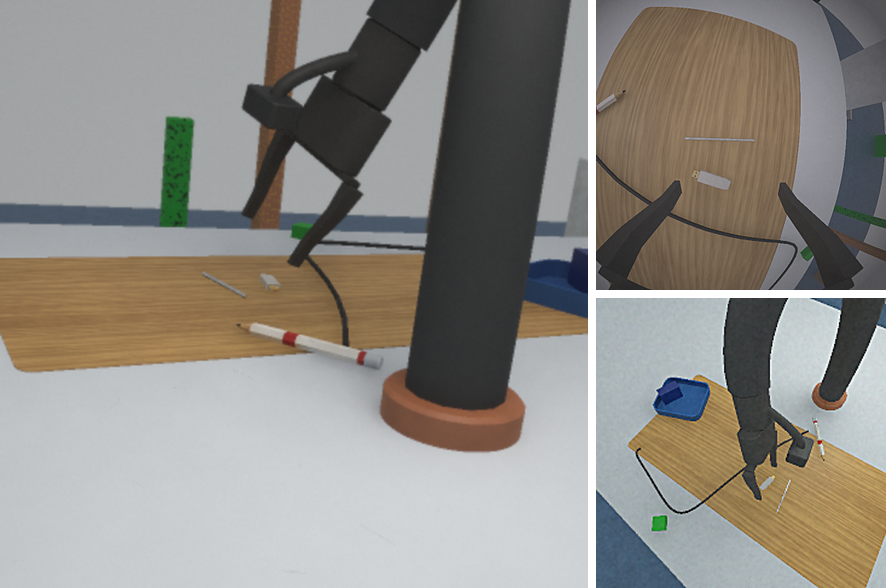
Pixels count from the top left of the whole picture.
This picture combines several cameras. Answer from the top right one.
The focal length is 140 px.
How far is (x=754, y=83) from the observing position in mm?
175

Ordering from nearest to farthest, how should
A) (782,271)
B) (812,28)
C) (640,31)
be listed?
(640,31) < (782,271) < (812,28)

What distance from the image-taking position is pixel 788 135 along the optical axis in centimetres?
19.0

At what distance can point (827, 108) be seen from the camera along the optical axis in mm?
229

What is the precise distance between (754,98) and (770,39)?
0.422 feet

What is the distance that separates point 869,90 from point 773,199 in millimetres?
1162

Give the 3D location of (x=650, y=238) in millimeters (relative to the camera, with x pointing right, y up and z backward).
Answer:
(-110, -118, -122)

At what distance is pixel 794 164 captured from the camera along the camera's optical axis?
192mm

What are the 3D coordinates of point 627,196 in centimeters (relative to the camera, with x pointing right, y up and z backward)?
(-13.0, -6.1, -11.7)

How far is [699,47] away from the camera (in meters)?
0.151

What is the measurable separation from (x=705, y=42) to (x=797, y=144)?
0.196 meters

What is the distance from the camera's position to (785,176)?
0.187m

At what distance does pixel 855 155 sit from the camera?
1.615 m

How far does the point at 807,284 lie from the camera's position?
53.28 inches

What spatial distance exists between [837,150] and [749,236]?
0.225 m

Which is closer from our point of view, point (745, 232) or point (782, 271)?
point (745, 232)

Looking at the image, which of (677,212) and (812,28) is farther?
(812,28)
